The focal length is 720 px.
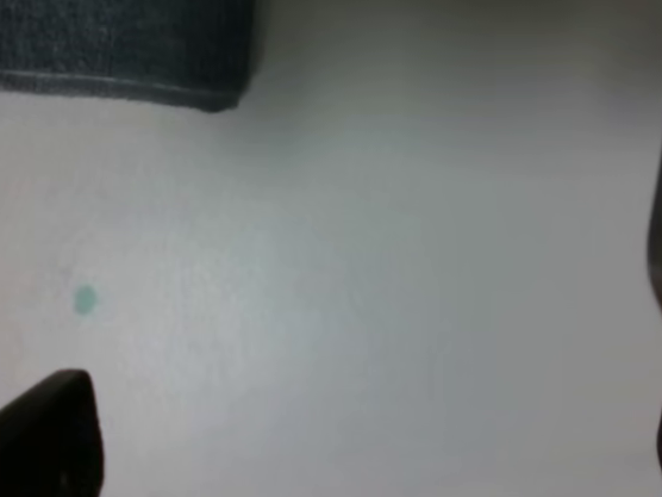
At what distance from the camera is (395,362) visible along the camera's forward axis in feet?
0.670

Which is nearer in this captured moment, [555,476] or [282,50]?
[282,50]

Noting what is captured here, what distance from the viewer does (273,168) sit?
190 millimetres

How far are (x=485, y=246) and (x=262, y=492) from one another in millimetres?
98

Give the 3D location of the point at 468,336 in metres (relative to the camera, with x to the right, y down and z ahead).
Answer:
(0.039, 0.025, 0.202)

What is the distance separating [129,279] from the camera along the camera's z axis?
0.199 m

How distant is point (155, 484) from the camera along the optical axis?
21.6 centimetres

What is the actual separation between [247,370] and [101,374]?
0.041 m

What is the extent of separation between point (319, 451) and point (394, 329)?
4.4 cm

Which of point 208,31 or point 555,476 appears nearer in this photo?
point 208,31

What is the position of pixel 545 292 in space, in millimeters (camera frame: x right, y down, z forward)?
(59, 12, 197)

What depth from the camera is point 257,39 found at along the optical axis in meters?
0.181

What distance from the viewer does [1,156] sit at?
0.621ft

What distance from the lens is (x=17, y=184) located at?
19.1 cm

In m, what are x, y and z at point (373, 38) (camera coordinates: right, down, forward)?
(0.011, -0.052, 0.180)

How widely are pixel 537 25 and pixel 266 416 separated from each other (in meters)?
0.129

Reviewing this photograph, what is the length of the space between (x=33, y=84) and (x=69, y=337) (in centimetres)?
6.9

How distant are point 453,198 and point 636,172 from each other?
48mm

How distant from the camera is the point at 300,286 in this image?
19.9cm

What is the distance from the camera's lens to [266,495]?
217mm

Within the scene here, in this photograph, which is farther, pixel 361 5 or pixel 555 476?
pixel 555 476
